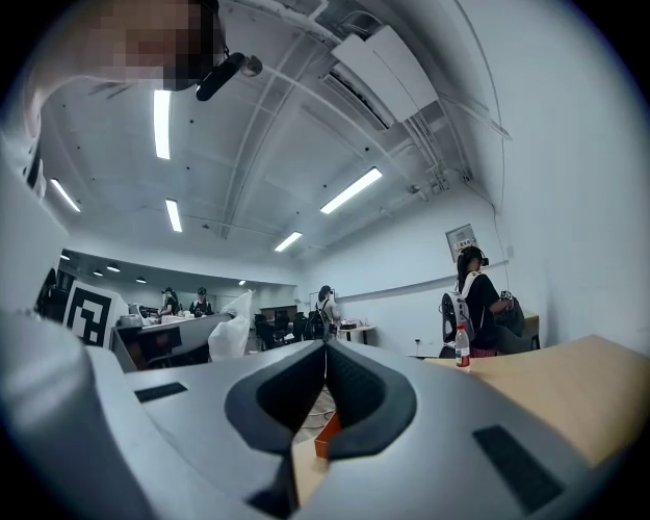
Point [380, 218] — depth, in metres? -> 3.567 m
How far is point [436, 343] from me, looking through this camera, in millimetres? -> 2328 mm
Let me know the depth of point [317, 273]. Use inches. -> 201.1 in
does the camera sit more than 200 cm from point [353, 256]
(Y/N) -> Y
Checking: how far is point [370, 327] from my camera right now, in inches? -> 121.7 in
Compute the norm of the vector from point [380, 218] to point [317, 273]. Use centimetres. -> 259.8 cm
